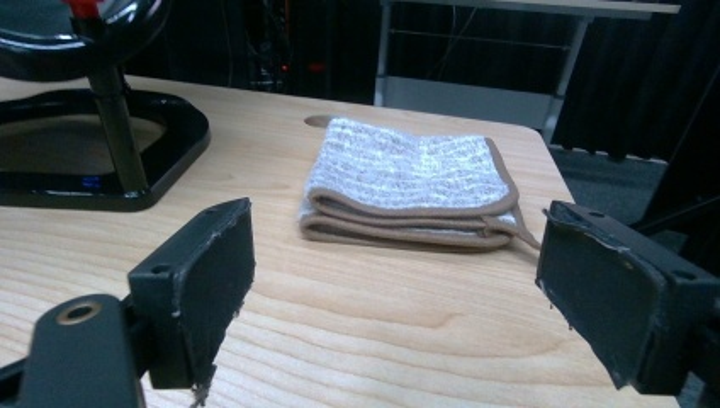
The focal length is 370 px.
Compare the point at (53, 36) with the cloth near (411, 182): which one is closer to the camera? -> point at (53, 36)
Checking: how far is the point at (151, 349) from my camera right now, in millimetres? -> 63
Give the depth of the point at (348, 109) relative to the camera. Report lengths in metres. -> 0.485
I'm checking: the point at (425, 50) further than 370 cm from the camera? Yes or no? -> no
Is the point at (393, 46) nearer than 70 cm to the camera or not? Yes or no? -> no
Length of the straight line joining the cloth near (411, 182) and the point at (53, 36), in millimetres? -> 224
